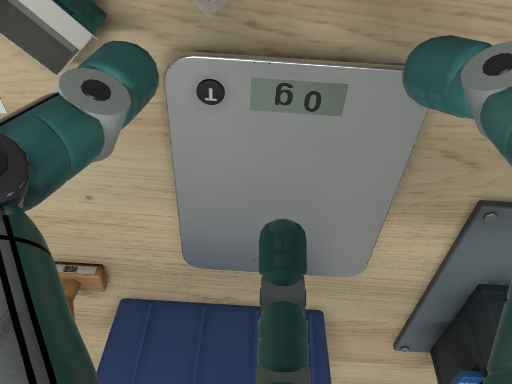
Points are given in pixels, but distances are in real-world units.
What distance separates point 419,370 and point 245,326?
28.1cm

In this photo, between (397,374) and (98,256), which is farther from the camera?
(397,374)

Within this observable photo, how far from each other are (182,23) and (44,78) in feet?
0.35

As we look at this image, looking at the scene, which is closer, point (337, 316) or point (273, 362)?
point (273, 362)

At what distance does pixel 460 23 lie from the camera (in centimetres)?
25.9

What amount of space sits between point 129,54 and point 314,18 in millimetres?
191

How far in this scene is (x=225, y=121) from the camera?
0.965 ft

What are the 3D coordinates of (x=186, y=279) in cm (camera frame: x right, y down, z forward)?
(-7.3, 9.2, 46.2)

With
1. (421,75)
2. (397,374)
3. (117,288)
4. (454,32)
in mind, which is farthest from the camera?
(397,374)

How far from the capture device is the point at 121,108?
0.280 feet

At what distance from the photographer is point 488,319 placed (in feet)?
1.33

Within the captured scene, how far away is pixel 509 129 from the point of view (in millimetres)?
73

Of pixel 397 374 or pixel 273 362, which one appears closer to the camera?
pixel 273 362

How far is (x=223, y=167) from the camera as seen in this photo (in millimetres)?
323

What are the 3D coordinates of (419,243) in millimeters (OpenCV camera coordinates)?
(150, 47, 405)

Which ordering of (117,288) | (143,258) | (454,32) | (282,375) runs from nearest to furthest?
1. (282,375)
2. (454,32)
3. (143,258)
4. (117,288)

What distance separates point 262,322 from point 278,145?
0.19 metres

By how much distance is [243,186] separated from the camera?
33.7 cm

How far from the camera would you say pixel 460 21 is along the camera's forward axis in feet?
0.85

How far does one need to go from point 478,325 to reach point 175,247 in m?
0.30

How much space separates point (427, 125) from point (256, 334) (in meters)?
0.28

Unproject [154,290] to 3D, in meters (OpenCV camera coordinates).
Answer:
(-0.110, 0.107, 0.480)

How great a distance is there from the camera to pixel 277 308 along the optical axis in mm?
131
